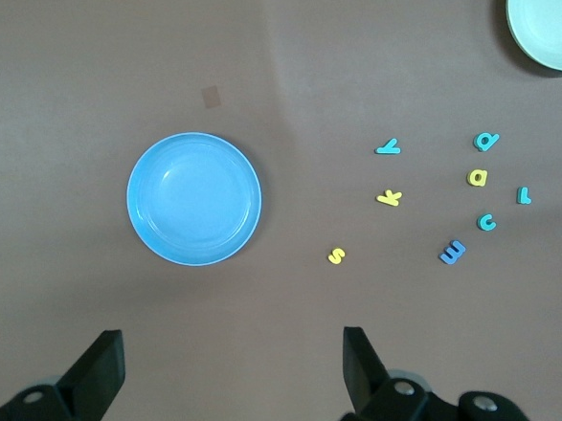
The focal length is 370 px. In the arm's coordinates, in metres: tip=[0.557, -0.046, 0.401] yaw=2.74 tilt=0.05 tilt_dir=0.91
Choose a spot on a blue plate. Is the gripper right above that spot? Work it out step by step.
Blue plate: at (194, 200)
Going straight down, the gripper lands at: (255, 201)
Offset right in the picture ≈ -0.092 m
Offset up in the picture ≈ 0.001 m
Picture right, in the arm's axes = (cos(yaw), sin(yaw)) = (cos(2.74), sin(2.74)) = (-0.920, 0.391)
Picture up, in the arm's axes = (-sin(yaw), cos(yaw)) = (-0.391, -0.920)
Move = offset right × picture right + offset up × picture up = -0.092 × (-0.920, 0.391) + 0.001 × (-0.391, -0.920) = (0.084, -0.037) m
Goal = tip + move = (0.557, -0.046) + (0.084, -0.037) = (0.641, -0.083) m
Length of the move = √(0.084² + (-0.037)²) = 0.092 m
Lined up (within 0.02 m)? 0.092 ≥ 0.02, so no
